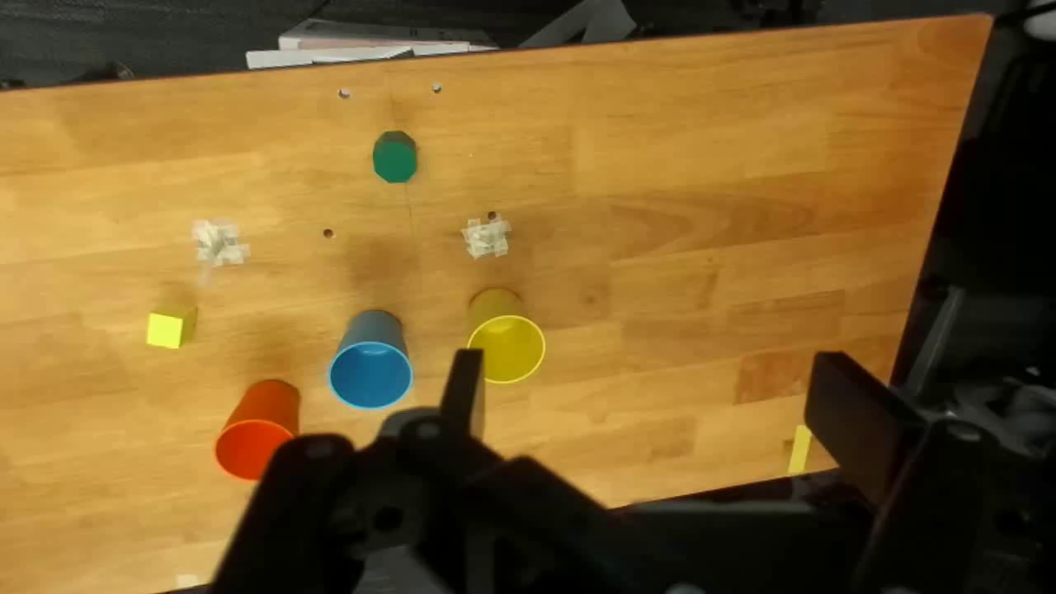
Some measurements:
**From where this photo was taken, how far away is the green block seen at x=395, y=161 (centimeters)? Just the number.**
53

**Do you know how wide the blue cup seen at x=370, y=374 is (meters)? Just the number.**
0.07

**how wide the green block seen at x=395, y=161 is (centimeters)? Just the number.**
4

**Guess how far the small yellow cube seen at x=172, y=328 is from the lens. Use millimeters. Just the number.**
572

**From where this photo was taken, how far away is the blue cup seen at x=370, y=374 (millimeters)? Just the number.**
621

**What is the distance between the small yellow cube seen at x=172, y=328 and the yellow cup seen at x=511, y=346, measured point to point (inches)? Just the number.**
13

